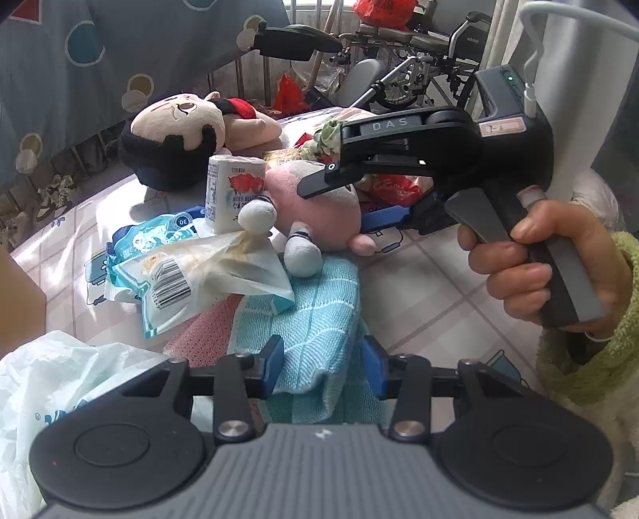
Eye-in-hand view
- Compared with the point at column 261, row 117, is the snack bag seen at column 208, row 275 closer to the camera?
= yes
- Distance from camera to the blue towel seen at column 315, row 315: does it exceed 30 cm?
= no
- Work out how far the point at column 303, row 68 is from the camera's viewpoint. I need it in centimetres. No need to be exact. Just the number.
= 125
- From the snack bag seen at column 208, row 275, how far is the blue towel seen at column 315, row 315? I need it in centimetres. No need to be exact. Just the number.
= 7
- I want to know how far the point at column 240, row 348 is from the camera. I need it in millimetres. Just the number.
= 179
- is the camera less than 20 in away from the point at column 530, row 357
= yes
